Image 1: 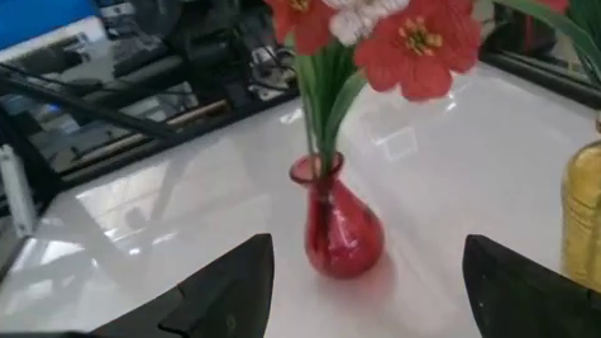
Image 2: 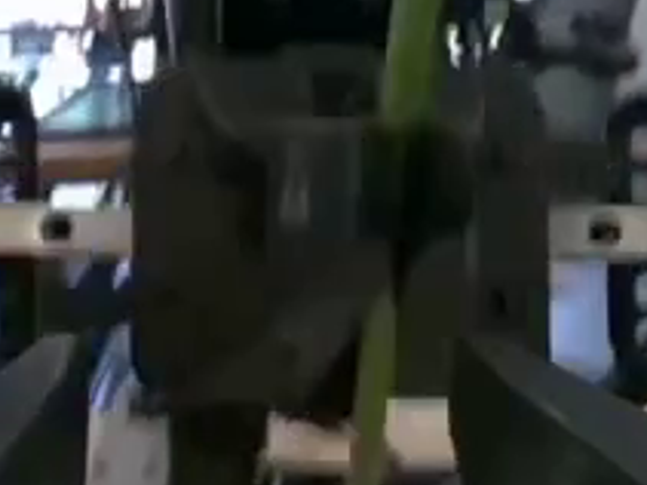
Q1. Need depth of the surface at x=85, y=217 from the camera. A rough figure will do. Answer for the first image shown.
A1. 62 cm

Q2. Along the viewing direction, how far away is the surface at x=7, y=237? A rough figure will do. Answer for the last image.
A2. 18 cm

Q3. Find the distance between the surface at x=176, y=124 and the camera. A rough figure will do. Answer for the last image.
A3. 17 cm

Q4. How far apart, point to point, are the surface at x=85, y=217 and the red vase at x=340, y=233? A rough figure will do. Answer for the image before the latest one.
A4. 45 cm

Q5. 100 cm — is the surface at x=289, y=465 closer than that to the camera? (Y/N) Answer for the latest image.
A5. Y

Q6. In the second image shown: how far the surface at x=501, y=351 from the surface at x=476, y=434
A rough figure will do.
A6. 1 cm

